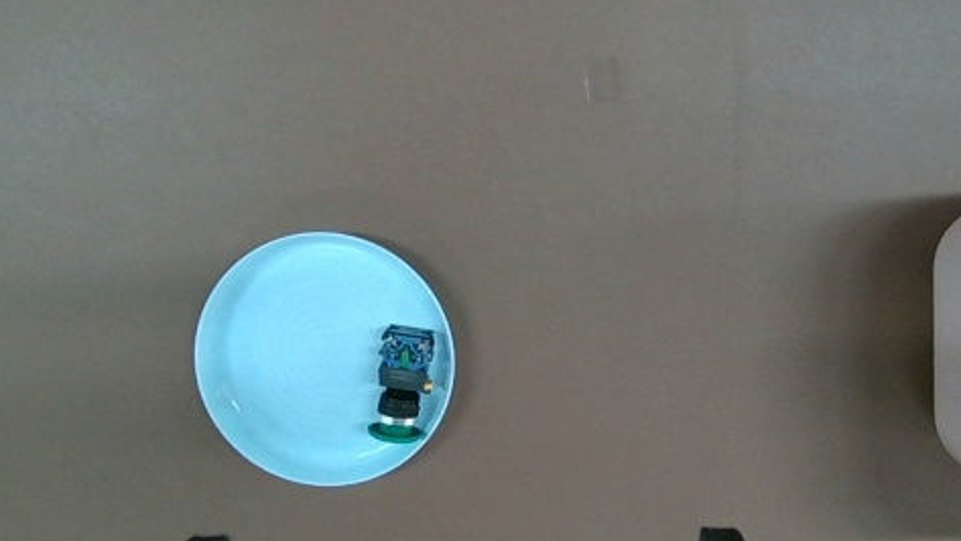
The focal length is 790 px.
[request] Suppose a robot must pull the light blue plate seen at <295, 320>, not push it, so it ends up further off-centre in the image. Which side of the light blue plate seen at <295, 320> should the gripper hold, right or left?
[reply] Left
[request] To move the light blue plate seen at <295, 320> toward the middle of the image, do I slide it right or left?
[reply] Right
